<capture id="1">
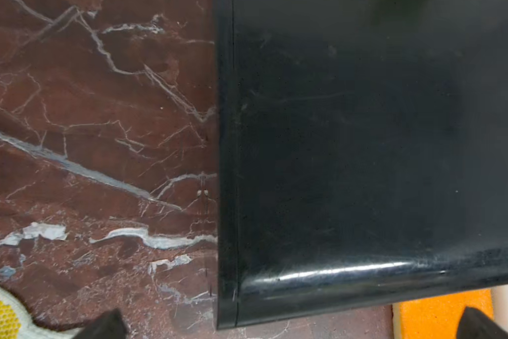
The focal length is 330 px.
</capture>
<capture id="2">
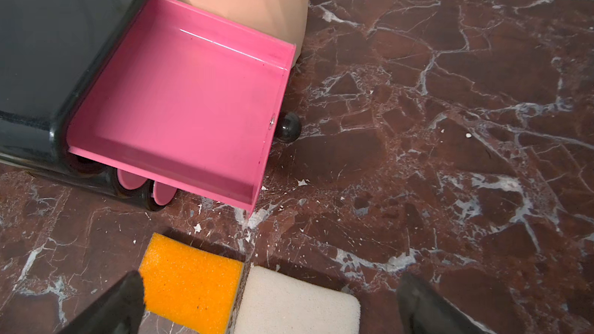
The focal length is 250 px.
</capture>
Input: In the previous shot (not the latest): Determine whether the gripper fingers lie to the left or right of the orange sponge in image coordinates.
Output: left
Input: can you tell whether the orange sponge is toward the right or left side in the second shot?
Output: left
